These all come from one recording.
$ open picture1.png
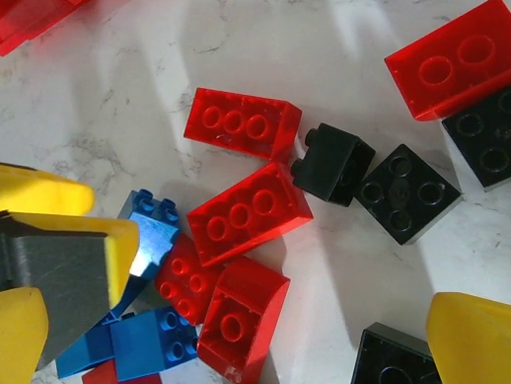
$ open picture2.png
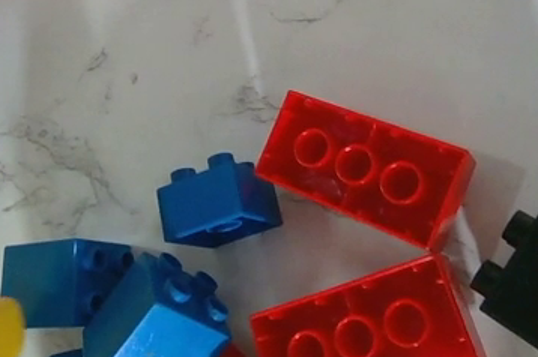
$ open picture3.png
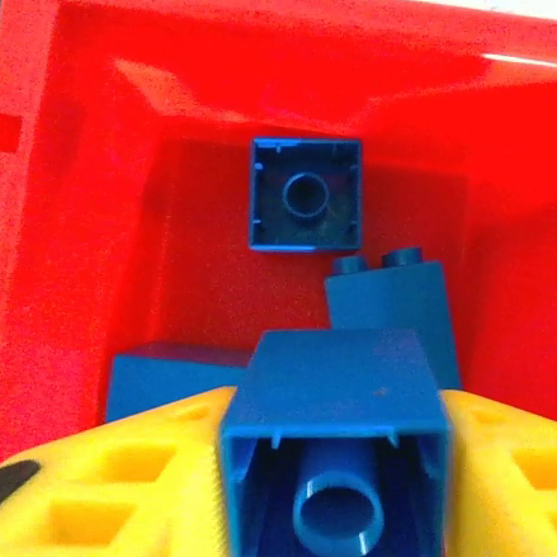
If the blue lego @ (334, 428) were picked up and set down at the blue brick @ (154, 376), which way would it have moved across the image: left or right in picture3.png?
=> left
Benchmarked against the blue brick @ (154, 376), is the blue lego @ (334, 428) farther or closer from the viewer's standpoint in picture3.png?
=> closer
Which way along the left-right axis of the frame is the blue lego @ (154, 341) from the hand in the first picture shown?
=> left
